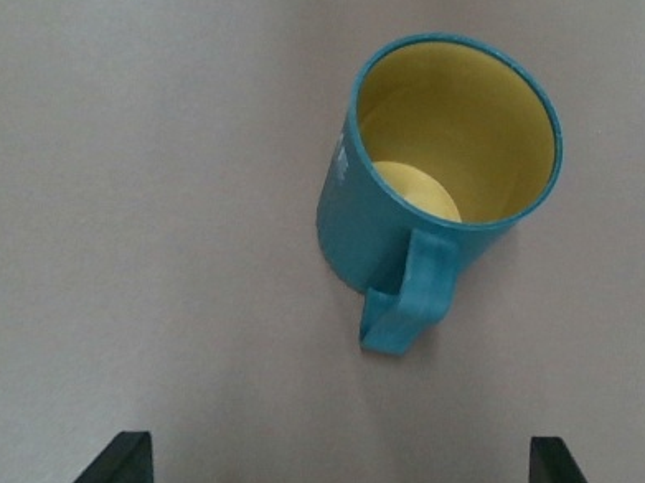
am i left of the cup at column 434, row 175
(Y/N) Y
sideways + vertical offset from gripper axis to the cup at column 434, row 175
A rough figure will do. You'd move 35 mm right and 64 mm up.
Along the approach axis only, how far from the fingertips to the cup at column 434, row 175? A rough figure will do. About 158 mm, forward only.
